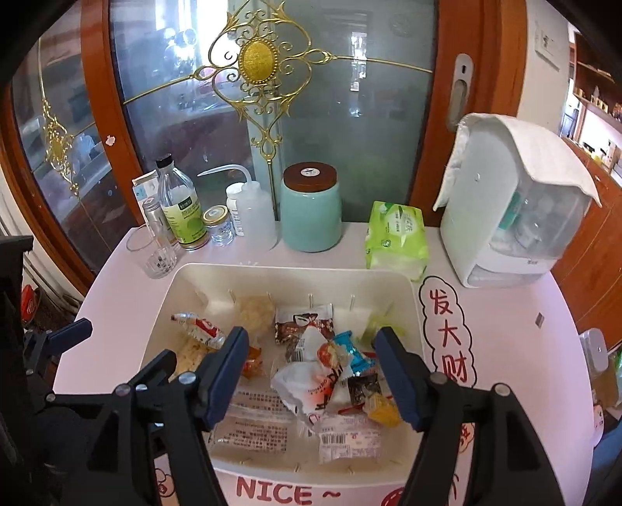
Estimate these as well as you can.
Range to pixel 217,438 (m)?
0.188 metres
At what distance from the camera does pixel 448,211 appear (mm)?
384 millimetres
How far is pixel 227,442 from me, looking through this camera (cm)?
18.7 centimetres
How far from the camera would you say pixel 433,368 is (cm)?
28.2 centimetres
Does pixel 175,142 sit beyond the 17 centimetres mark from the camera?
yes
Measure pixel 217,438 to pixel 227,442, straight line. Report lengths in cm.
1.1 centimetres
